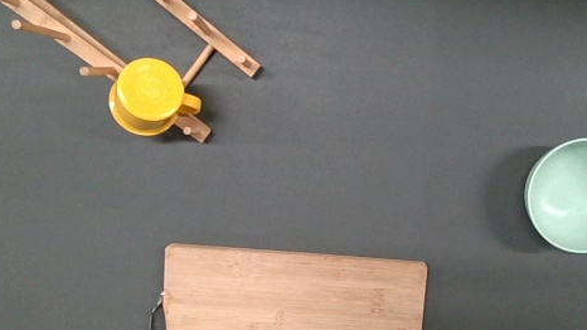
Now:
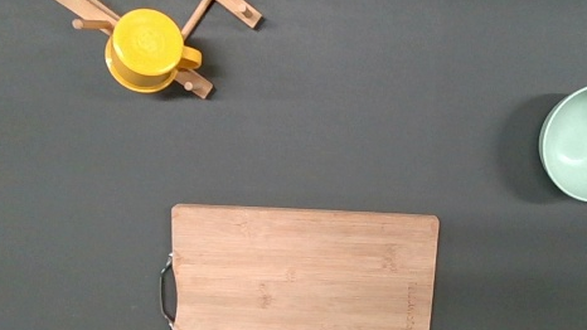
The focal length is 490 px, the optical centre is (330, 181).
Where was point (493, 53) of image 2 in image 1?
[480, 107]
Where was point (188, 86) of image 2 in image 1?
[187, 130]
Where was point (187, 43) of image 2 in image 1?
[187, 90]
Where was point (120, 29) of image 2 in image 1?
[124, 77]
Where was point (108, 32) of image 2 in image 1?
[113, 77]
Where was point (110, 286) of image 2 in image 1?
[100, 324]
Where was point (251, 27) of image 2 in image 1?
[249, 76]
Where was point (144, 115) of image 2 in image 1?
[143, 156]
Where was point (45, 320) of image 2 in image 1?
out of view
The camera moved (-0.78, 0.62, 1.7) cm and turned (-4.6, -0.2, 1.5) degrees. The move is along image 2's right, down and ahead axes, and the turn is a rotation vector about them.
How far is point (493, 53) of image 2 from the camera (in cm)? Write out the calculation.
In image 1: (480, 107)
Lens distortion: small
Corrected for the turn = (480, 107) rotated by (4.6, 0.2, -1.5) degrees = (482, 62)
Disparity in x = 482 - 493 = -11 px
Pixels from centre = 482 - 330 = 152 px
Depth = (focal length × move right - pixels from centre × move ahead) / disparity = (490 × (-0.78) - 152 × 1.7) / (-11) = (-382.2 - 258.4) / (-11) = -640.6 / (-11) = 58.2 cm
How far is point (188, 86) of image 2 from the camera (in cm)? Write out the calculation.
In image 1: (187, 130)
Lens distortion: small
Corrected for the turn = (187, 130) rotated by (4.6, 0.2, -1.5) degrees = (185, 94)
Disparity in y = 94 - 86 = 8 px, too small to triangulate
Depth by eye ≈ 53.2 cm
